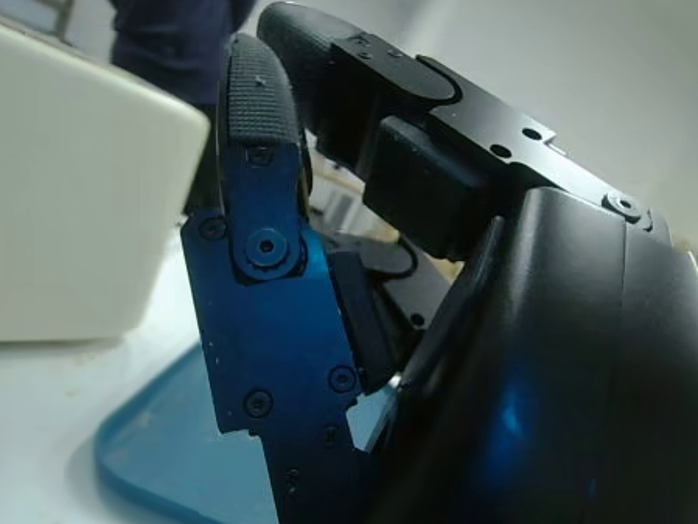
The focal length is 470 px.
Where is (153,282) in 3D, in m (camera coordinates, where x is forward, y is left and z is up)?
(0.335, 0.135, -0.015)

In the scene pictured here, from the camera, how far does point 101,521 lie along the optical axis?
0.20 metres

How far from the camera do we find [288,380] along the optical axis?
74 mm

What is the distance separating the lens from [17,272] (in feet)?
0.86

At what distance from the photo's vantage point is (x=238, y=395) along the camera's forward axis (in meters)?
0.07

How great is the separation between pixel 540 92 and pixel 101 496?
361.5 centimetres

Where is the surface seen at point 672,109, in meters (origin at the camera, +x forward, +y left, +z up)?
(3.271, -2.315, 1.093)

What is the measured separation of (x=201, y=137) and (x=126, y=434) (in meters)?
0.19

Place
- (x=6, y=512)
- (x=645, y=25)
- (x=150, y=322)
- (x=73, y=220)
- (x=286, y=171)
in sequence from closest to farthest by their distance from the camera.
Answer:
1. (x=286, y=171)
2. (x=6, y=512)
3. (x=73, y=220)
4. (x=150, y=322)
5. (x=645, y=25)

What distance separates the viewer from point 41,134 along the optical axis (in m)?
0.24

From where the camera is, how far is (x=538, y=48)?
10.436 ft

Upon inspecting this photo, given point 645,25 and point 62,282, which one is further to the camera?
point 645,25

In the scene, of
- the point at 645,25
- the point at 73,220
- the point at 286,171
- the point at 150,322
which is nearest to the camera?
the point at 286,171

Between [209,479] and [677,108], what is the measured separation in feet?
13.30

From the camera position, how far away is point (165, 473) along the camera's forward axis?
0.24 meters

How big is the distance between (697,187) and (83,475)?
165.13 inches

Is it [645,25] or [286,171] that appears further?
[645,25]

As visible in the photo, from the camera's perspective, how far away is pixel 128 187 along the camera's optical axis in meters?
0.29

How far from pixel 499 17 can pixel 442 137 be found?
3567 millimetres

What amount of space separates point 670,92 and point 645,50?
357mm

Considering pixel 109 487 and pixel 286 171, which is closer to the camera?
pixel 286 171

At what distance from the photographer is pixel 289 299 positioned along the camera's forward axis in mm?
76

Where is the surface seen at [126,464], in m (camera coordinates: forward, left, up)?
(0.238, 0.112, -0.102)
